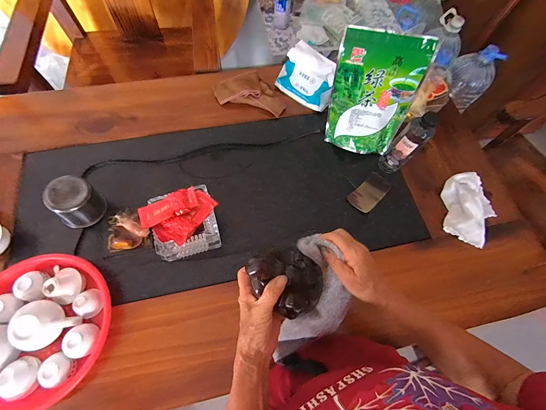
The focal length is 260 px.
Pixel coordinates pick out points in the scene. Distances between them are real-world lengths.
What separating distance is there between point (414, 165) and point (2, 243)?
909 mm

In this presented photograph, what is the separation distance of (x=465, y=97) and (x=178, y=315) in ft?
5.408

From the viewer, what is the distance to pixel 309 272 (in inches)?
14.89

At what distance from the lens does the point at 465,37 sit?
1308mm

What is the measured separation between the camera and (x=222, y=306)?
1.691 feet

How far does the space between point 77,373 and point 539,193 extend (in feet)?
4.819

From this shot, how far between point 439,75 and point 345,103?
0.240 m

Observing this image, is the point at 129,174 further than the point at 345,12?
No

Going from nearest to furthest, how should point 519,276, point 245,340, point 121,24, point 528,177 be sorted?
point 245,340 < point 519,276 < point 528,177 < point 121,24

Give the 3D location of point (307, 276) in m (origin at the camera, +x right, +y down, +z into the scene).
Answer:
(0.050, 0.103, 0.375)

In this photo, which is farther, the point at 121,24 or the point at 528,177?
the point at 121,24

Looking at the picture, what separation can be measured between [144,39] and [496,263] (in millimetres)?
1518

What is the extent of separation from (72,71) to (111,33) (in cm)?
35.5

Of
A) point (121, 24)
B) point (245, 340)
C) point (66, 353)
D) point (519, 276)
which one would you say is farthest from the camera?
point (121, 24)

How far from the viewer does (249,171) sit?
651mm

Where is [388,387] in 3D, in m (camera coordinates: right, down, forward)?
(0.120, 0.189, 0.269)

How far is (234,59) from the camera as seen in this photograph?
1561mm

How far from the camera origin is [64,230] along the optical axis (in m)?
0.560

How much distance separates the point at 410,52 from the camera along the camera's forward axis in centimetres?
48.6

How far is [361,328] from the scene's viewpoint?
0.496m

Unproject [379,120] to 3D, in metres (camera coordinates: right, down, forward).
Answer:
(0.249, -0.197, 0.606)

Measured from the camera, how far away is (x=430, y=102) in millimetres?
649
